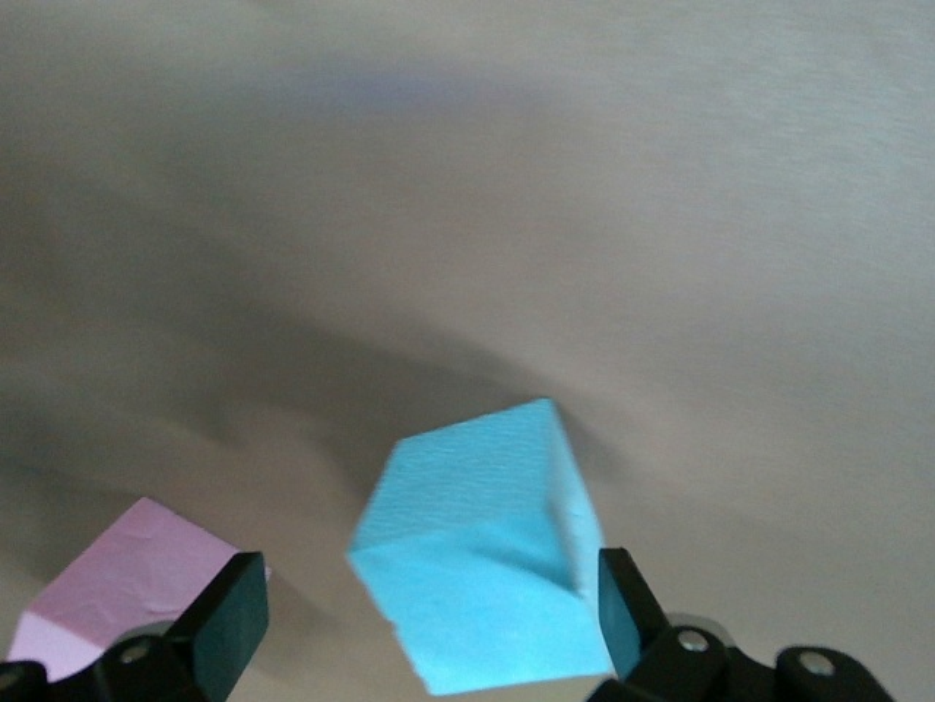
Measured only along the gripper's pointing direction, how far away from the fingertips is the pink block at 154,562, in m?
0.054
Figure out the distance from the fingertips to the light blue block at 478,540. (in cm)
2.8
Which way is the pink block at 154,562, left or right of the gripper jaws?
left
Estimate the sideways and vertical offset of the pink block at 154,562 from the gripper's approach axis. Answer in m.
left 0.113, then down 0.028
